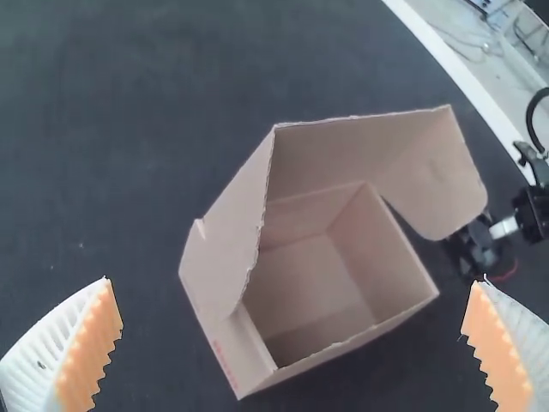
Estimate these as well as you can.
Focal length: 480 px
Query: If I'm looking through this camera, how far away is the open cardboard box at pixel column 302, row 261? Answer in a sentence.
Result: The distance from the camera to the open cardboard box at pixel column 302, row 261 is 47.2 cm.
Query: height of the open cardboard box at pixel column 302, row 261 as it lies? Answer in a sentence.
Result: As it sits, the open cardboard box at pixel column 302, row 261 is 20.9 cm tall.
